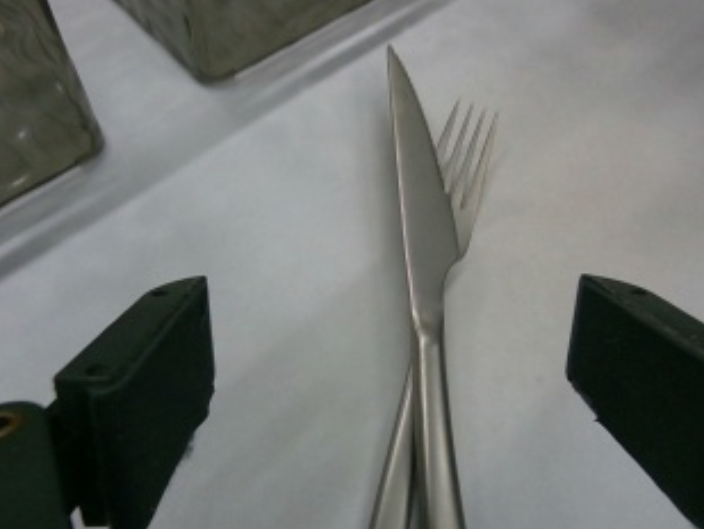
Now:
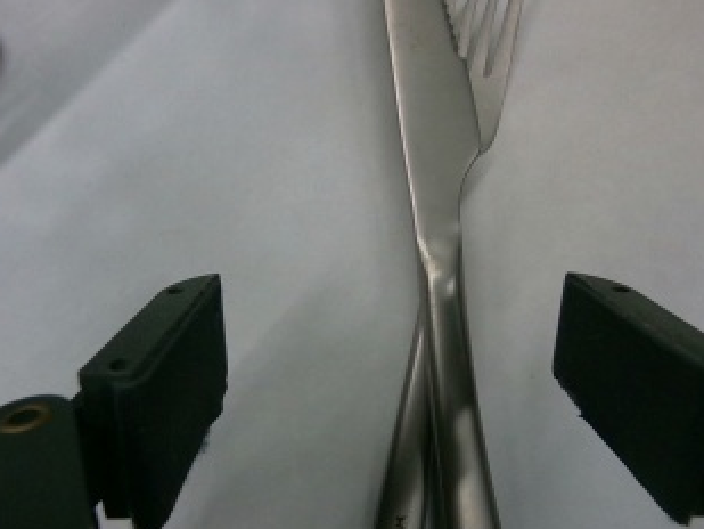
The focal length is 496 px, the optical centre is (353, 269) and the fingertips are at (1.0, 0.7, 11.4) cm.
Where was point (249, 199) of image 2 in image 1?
[281, 273]
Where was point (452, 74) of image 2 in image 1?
[439, 203]
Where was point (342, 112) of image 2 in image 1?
[356, 221]
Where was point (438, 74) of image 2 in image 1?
[430, 201]
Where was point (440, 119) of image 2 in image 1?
[431, 230]
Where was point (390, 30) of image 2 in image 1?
[399, 166]
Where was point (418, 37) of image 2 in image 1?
[418, 175]
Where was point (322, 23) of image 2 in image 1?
[345, 161]
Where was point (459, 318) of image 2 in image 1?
[440, 372]
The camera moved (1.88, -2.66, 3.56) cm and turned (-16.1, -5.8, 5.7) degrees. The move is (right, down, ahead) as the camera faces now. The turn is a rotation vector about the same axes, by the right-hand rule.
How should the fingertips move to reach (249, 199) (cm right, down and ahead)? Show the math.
In image 1: (281, 273)
Lens distortion: small
Without the rotation = (281, 273) rotated by (16.1, 5.8, -5.7) degrees = (324, 136)
Parallax in x = 324 - 249 = 75 px
Pixels from centre = 324 - 353 = -29 px
Depth = (focal length · move right - pixels from centre · move ahead) / parallax = (496 · 1.88 - (-29) · 3.56) / 75 = (932.48 - (-103.24)) / 75 = 1035.72 / 75 = 13.8 cm
Right of the camera = (x - centre x) · depth / focal length = (249 - 353) · 13.8 / 496 = -2.9 cm
Down from the camera = (y - centre y) · depth / focal length = (199 - 269) · 13.8 / 496 = -1.9 cm
Offset = (right, down, depth) - fingertips = (-2.9, -1.9, 13.8) - (1.0, 0.7, 11.4) = (-3.9, -2.6, 2.4) cm
Between the fingers? no
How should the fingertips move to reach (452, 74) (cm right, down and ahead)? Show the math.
In image 1: (439, 203)
Lens distortion: small
Without the rotation = (439, 203) rotated by (16.1, 5.8, -5.7) degrees = (487, 36)
Parallax in y = 36 - 74 = -38 px
Pixels from centre = 36 - 269 = -233 px
Depth = (focal length · move down - pixels from centre · move ahead) / parallax = (496 · (-2.66) - (-233) · 3.56) / (-38) = (-1319.36 - (-829.48)) / (-38) = -489.88 / (-38) = 12.9 cm
Right of the camera = (x - centre x) · depth / focal length = (452 - 353) · 12.9 / 496 = 2.6 cm
Down from the camera = (y - centre y) · depth / focal length = (74 - 269) · 12.9 / 496 = -5.1 cm
Offset = (right, down, depth) - fingertips = (2.6, -5.1, 12.9) - (1.0, 0.7, 11.4) = (1.6, -5.8, 1.5) cm
Between the fingers? no
